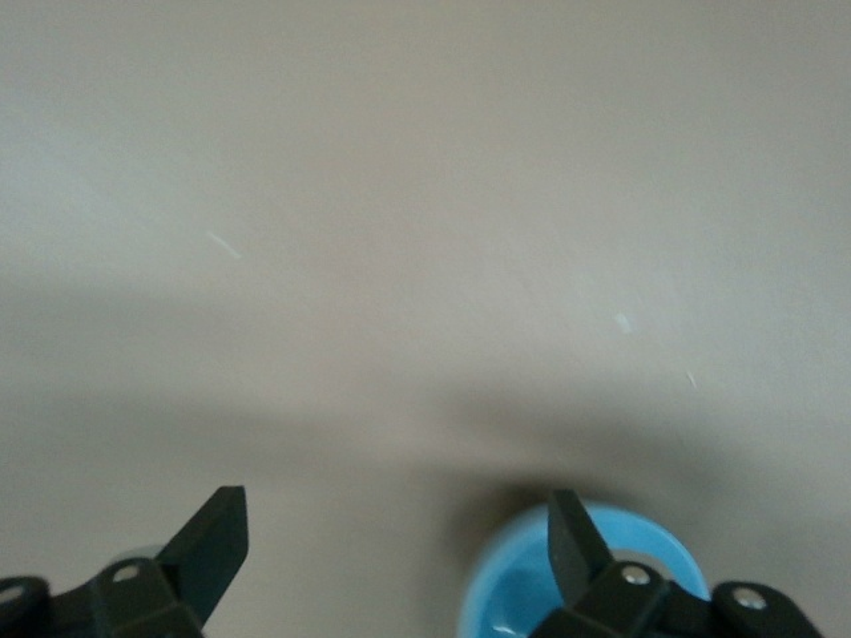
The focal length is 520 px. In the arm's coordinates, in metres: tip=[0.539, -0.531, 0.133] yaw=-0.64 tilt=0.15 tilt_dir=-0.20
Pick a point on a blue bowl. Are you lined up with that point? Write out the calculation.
Blue bowl: at (512, 598)
Spot straight below the gripper: (380, 427)
Gap right in the image ≈ 0.069 m
Gap up in the image ≈ -0.092 m
Image right, in the arm's axes = (cos(yaw), sin(yaw)) = (cos(-0.64), sin(-0.64)) = (0.802, -0.597)
Image up, in the arm's axes = (-sin(yaw), cos(yaw)) = (0.597, 0.802)
Move = gap right × image right + gap up × image up = 0.069 × (0.802, -0.597) + (-0.092) × (0.597, 0.802) = (0.000, -0.115) m
Target = tip + move = (0.539, -0.531) + (0.000, -0.115) = (0.539, -0.646) m
Distance to move = √(0.000² + (-0.115)²) = 0.115 m
Lined up (within 0.02 m)? 0.115 ≥ 0.02, so no
